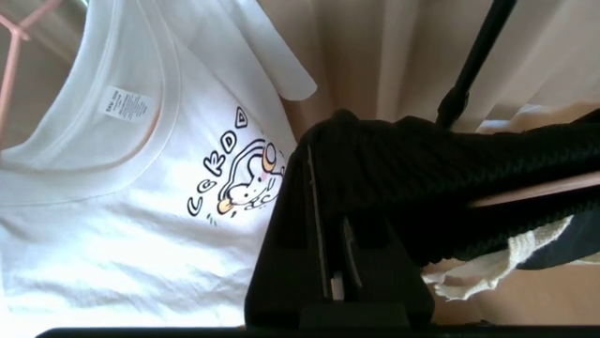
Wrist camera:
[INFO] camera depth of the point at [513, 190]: 11.2 cm
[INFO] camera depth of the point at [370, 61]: 61.0 cm
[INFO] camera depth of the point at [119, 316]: 28.0 cm
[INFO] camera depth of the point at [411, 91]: 81.2 cm
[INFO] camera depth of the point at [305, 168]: 11.5 cm
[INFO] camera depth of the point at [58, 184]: 23.4 cm
